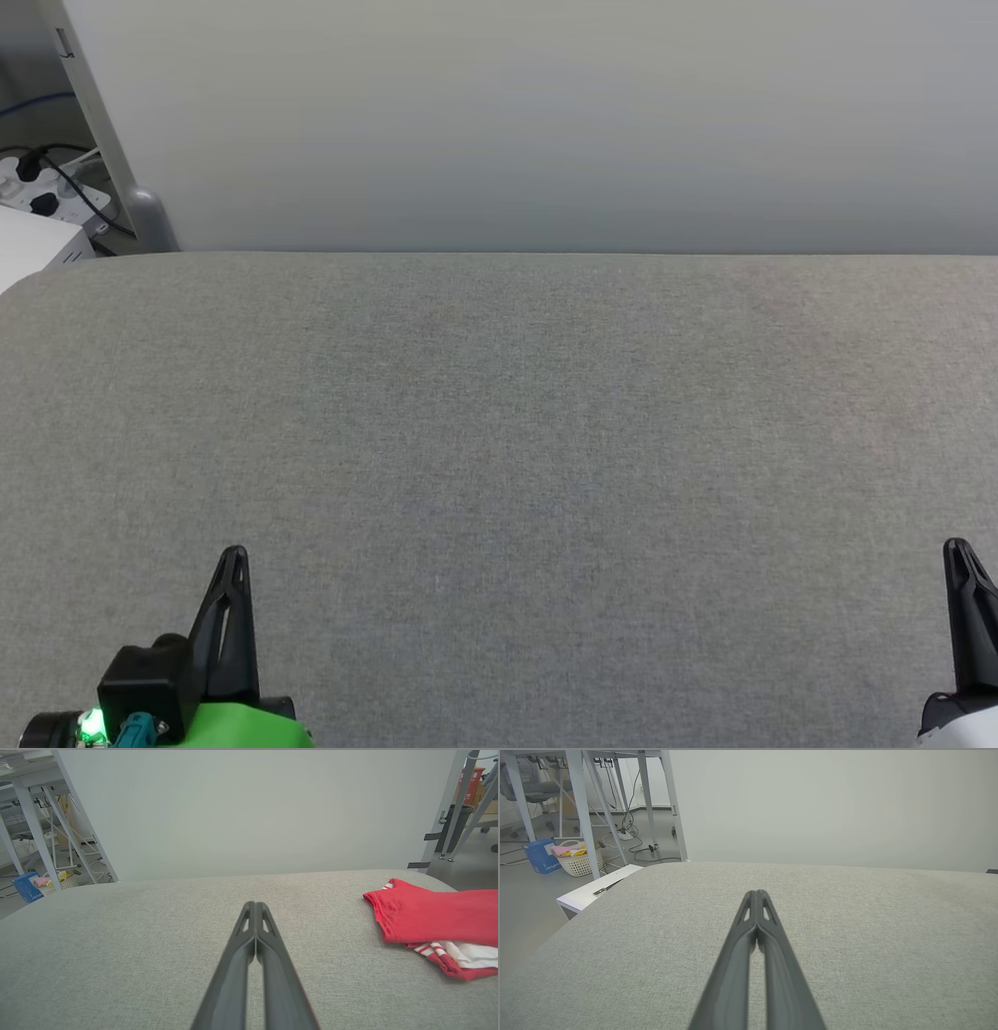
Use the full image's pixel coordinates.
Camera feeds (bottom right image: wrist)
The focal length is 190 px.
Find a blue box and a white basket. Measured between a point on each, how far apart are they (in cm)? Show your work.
Blue box: pixel (539, 855), depth ~ 119.8 cm
White basket: pixel (579, 863), depth ~ 116.2 cm
Gap in the image plane ~ 34.0 cm
Depth gap = 119.8 - 116.2 = 3.6 cm
Distance = sqrt(gap in the image plane**2 + depth gap**2) = sqrt(34.0**2 + 3.6**2) = 34.2 cm
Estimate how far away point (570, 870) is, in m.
1.178
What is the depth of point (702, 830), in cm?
70.5
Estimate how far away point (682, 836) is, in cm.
73.5
